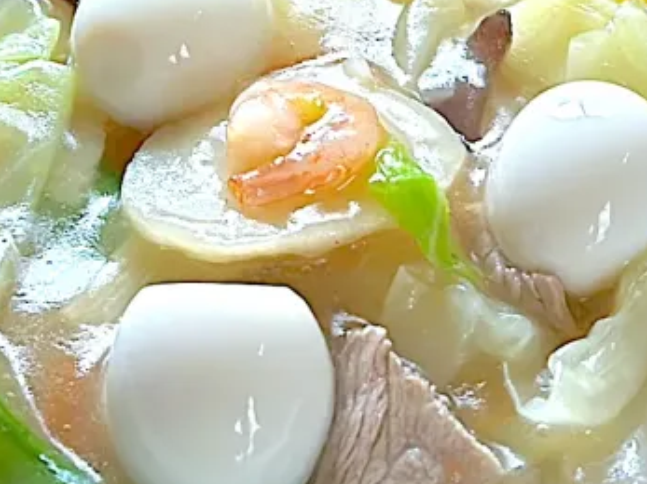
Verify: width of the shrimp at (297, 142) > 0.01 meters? yep
